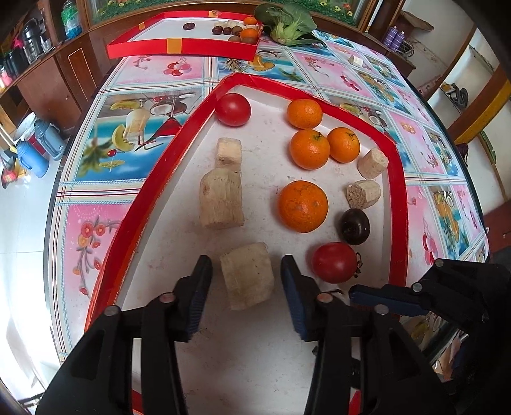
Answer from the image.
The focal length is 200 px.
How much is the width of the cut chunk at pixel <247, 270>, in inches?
Around 1.1 inches across.
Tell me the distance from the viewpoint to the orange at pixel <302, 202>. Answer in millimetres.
Looks like 119 millimetres.
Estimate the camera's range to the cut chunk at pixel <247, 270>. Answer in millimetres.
It's about 104 millimetres away.
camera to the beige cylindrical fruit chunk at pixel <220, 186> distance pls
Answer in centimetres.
Its depth is about 12.0 centimetres.
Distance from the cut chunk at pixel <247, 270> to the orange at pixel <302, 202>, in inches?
About 2.1 inches.
